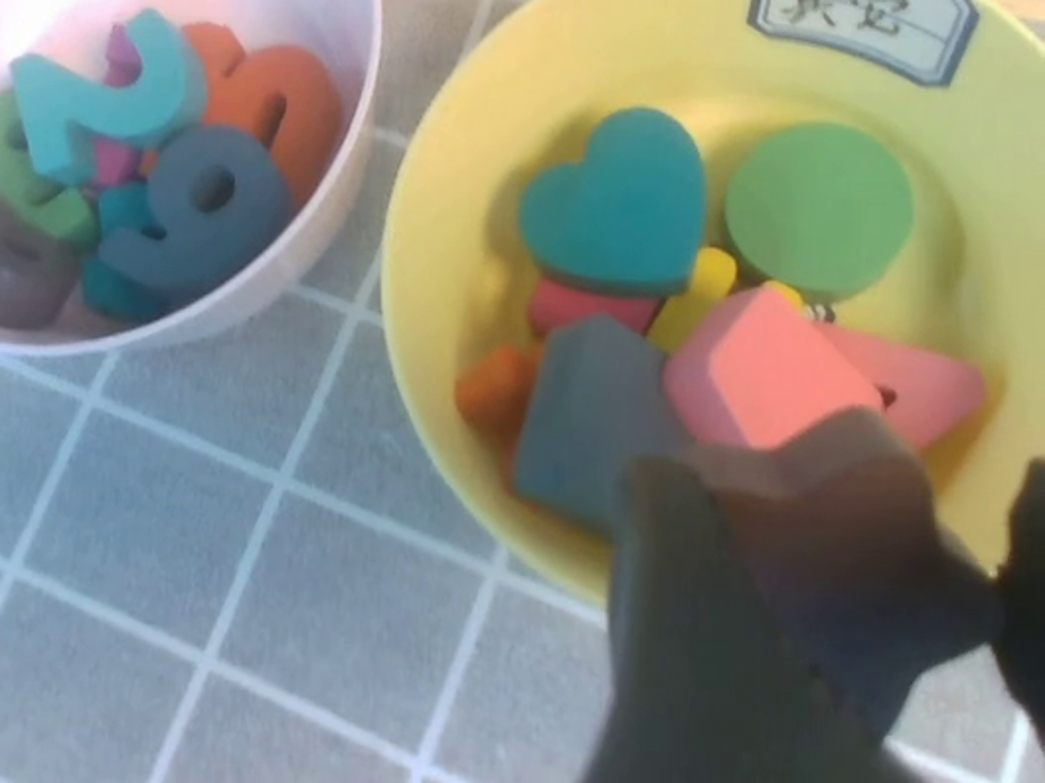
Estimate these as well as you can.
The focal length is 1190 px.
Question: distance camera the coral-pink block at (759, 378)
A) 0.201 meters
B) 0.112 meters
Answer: A

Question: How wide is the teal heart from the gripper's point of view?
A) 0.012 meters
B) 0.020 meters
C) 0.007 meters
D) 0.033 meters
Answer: D

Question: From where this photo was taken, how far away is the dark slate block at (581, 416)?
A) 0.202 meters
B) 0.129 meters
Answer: A

